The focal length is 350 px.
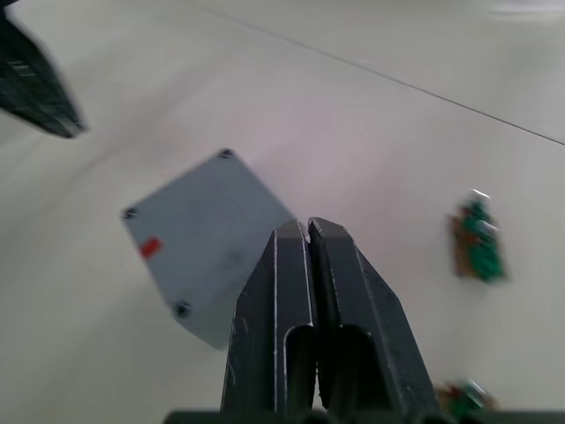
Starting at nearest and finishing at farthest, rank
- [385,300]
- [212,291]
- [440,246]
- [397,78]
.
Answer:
[385,300]
[212,291]
[440,246]
[397,78]

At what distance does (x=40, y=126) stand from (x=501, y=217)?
24.3cm

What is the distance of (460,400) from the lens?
150mm

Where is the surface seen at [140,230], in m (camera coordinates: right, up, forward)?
(-0.067, -0.010, 0.162)

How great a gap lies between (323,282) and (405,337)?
1.8 centimetres

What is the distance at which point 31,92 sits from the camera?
15.2 centimetres

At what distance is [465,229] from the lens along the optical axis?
196 mm

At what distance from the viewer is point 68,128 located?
16.4 centimetres

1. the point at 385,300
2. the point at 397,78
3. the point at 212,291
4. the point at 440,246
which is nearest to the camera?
the point at 385,300

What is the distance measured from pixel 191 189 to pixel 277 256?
4.30 inches

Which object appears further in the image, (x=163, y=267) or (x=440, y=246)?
(x=440, y=246)

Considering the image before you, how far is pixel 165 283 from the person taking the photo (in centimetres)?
14.4

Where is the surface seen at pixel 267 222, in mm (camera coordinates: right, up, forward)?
(-7, -5, 151)

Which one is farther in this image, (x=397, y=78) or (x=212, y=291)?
(x=397, y=78)

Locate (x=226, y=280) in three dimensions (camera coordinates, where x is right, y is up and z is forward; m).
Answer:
(-0.023, -0.028, 0.140)

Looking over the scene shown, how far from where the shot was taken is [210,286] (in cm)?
14.0

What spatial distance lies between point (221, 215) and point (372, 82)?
0.650 feet

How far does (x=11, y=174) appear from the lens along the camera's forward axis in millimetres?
308

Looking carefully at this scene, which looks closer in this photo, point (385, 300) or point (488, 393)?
point (385, 300)

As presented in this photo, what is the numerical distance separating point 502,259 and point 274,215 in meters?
0.126

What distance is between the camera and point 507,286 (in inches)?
6.87

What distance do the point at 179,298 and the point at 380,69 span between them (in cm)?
25.4

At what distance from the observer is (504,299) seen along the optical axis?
172 millimetres
